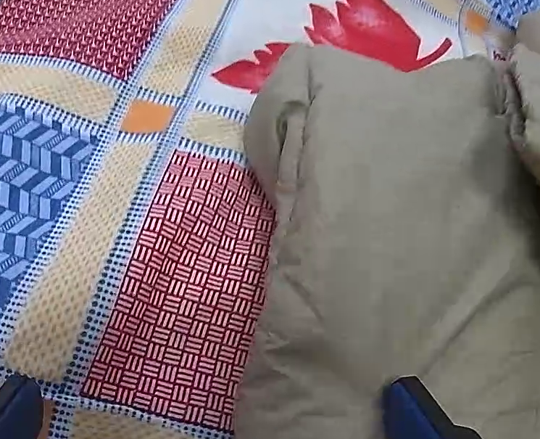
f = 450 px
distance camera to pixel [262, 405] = 4.1 inches.
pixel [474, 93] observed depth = 7.7 inches.
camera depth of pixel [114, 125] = 6.6 inches.
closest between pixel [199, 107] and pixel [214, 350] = Pixel [214, 350].
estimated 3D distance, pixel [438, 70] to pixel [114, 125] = 6.3 inches.
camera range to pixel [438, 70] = 8.4 inches.
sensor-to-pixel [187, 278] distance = 5.5 inches.
